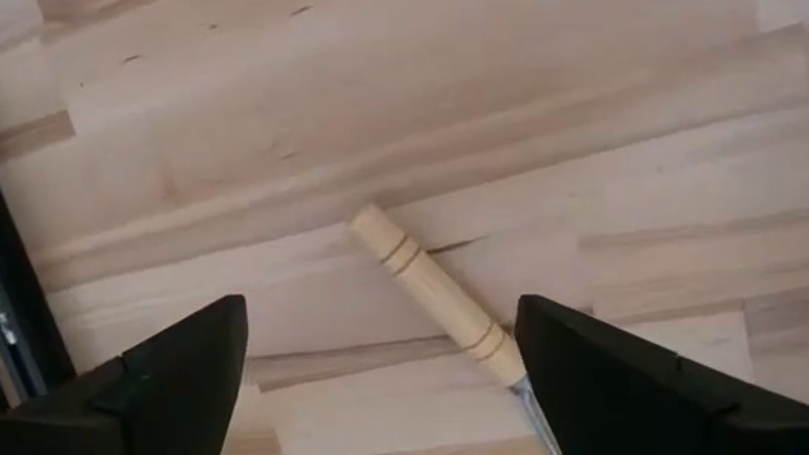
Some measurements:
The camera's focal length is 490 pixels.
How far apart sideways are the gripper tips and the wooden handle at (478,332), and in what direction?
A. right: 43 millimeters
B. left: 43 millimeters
A
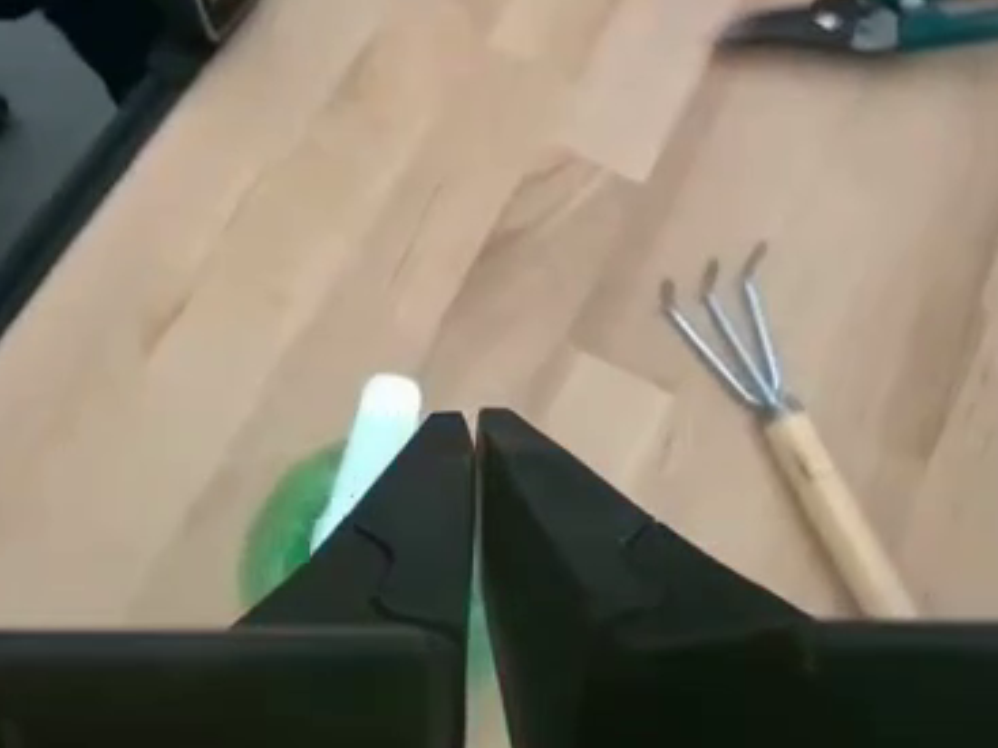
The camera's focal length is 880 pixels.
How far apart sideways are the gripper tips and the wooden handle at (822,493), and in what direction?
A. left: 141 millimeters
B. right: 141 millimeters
B
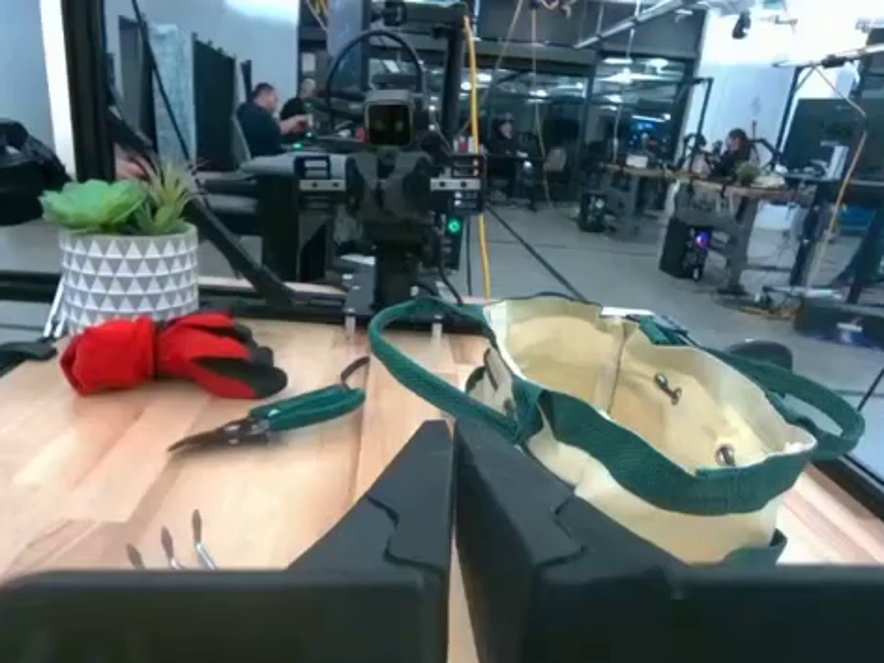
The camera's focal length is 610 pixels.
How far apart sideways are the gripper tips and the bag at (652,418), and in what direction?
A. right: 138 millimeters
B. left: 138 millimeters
A
